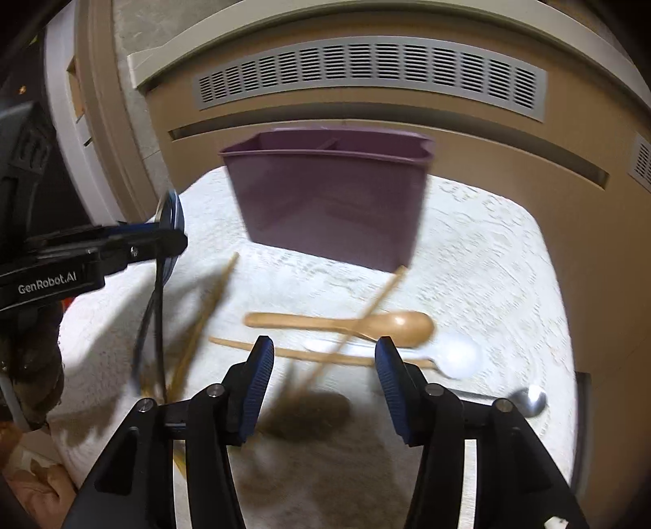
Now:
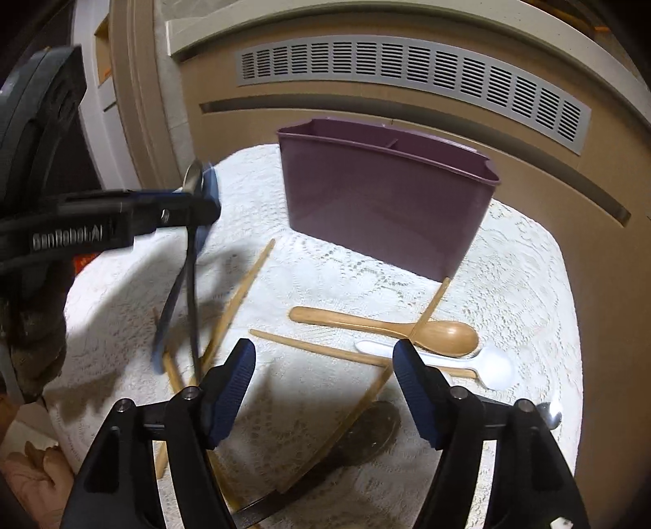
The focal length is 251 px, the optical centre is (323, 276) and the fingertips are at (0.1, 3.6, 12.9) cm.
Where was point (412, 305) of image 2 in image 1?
[363, 299]
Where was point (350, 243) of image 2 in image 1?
[304, 247]
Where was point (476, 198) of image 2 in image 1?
[413, 181]
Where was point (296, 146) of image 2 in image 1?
[242, 163]
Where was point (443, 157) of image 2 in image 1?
[384, 148]
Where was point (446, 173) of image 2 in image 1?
[380, 162]
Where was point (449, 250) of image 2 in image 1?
[397, 239]
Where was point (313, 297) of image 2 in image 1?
[266, 302]
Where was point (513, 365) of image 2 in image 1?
[481, 350]
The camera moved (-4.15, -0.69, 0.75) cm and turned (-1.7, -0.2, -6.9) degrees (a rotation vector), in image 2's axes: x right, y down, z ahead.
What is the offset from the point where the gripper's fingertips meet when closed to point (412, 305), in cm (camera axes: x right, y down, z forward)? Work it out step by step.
In image 1: (363, 299)
Lens distortion: too large to triangulate
Estimated depth ≈ 19.6 cm
Right of the camera ≈ 7.3 cm
Down from the camera ≈ 2.4 cm
Offset = (right, down, depth) - fingertips = (7.3, 2.4, 19.6) - (0.1, 3.6, 12.9) = (7.2, -1.2, 6.7) cm
Between the fingers? no
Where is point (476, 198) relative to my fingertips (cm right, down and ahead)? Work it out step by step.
In image 1: (413, 181)
Lens distortion: too large to triangulate
Estimated depth ≈ 14.9 cm
Right of the camera ≈ 10.9 cm
Down from the camera ≈ -5.5 cm
Offset = (right, down, depth) - fingertips = (10.9, -5.5, 14.9) - (0.1, 3.6, 12.9) = (10.8, -9.1, 2.0) cm
Between the fingers? no
